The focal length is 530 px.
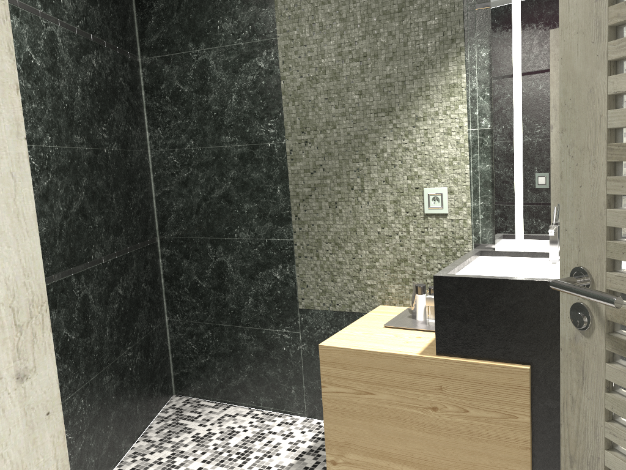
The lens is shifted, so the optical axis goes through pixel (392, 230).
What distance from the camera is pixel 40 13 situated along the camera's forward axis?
2.29 m

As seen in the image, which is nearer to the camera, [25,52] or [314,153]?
[25,52]

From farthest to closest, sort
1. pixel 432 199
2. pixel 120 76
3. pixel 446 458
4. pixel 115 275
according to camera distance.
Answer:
pixel 120 76 > pixel 115 275 > pixel 432 199 > pixel 446 458

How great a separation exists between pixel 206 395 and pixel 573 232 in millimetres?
3008

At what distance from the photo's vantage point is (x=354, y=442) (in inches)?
90.5

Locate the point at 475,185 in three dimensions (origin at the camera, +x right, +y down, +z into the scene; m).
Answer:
(0.40, -0.22, 2.59)

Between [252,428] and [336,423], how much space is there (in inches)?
39.5

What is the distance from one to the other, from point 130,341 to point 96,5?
5.94 feet

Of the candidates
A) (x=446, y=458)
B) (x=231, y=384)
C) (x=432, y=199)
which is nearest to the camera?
(x=446, y=458)

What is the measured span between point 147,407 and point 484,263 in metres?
2.20

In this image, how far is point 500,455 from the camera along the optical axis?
6.70ft

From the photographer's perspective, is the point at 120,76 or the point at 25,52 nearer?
the point at 25,52

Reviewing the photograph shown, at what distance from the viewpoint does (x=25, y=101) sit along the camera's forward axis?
7.09 feet

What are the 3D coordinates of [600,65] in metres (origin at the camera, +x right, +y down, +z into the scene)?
(0.42, -0.33, 1.07)

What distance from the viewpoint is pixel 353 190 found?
2849 mm

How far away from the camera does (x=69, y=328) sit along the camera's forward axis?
2387 mm

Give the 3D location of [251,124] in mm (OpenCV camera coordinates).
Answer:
(-809, -608, 3056)

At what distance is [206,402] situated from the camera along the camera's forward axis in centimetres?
346

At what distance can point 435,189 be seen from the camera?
266cm

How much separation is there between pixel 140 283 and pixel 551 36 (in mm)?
2611

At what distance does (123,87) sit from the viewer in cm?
307

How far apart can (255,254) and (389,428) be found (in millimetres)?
1418

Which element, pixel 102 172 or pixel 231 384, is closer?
pixel 102 172
